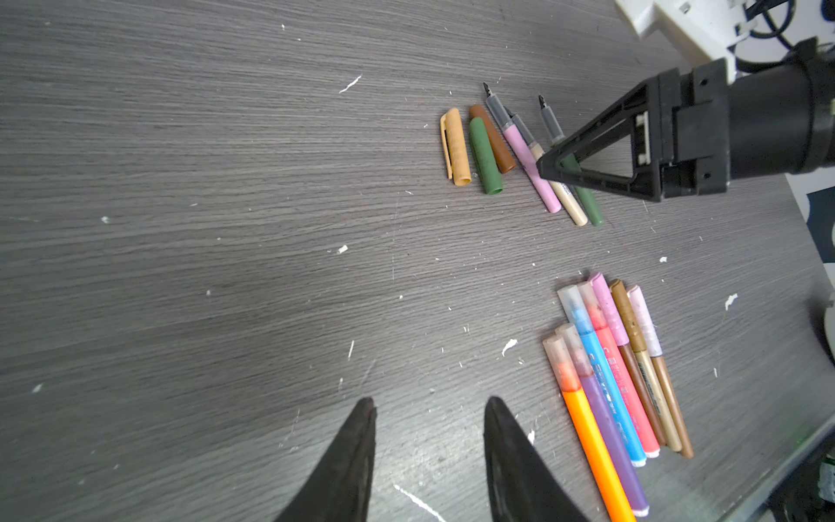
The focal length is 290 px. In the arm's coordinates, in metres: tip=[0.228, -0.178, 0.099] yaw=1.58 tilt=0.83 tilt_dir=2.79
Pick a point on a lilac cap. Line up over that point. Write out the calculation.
Lilac cap: pixel (598, 281)
Going straight down, the gripper lands at: (370, 385)
Offset right in the picture ≈ 0.187 m
Offset up in the picture ≈ 0.067 m
Picture right, in the arm's axes = (cos(yaw), sin(yaw)) = (cos(1.58), sin(1.58)) = (-0.009, 1.000)
Picture up, in the arm's axes = (-sin(yaw), cos(yaw)) = (-1.000, -0.009)
Move = offset right × picture right + offset up × picture up = 0.187 × (-0.009, 1.000) + 0.067 × (-1.000, -0.009) = (-0.069, 0.186) m
Goal = tip + move = (0.228, -0.178) + (-0.069, 0.186) = (0.159, 0.008) m
Length of the move = √((-0.069)² + 0.186²) = 0.198 m
Lined up before moving (within 0.02 m)? 0.198 ≥ 0.02, so no
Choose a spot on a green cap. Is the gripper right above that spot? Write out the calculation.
Green cap: pixel (479, 142)
Going straight down, the gripper lands at: (370, 385)
Offset right in the picture ≈ 0.076 m
Offset up in the picture ≈ 0.165 m
Picture right, in the arm's axes = (cos(yaw), sin(yaw)) = (cos(1.58), sin(1.58)) = (-0.009, 1.000)
Picture up, in the arm's axes = (-sin(yaw), cos(yaw)) = (-1.000, -0.009)
Move = offset right × picture right + offset up × picture up = 0.076 × (-0.009, 1.000) + 0.165 × (-1.000, -0.009) = (-0.166, 0.075) m
Goal = tip + move = (0.228, -0.178) + (-0.166, 0.075) = (0.062, -0.103) m
Length of the move = √((-0.166)² + 0.075²) = 0.182 m
Lined up (within 0.02 m)? 0.182 ≥ 0.02, so no
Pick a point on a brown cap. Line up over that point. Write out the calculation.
Brown cap: pixel (502, 156)
Going straight down, the gripper lands at: (370, 385)
Offset right in the picture ≈ 0.098 m
Offset up in the picture ≈ 0.160 m
Picture right, in the arm's axes = (cos(yaw), sin(yaw)) = (cos(1.58), sin(1.58)) = (-0.009, 1.000)
Picture up, in the arm's axes = (-sin(yaw), cos(yaw)) = (-1.000, -0.009)
Move = offset right × picture right + offset up × picture up = 0.098 × (-0.009, 1.000) + 0.160 × (-1.000, -0.009) = (-0.161, 0.097) m
Goal = tip + move = (0.228, -0.178) + (-0.161, 0.097) = (0.067, -0.081) m
Length of the move = √((-0.161)² + 0.097²) = 0.188 m
Lined up before moving (within 0.02 m)? 0.188 ≥ 0.02, so no
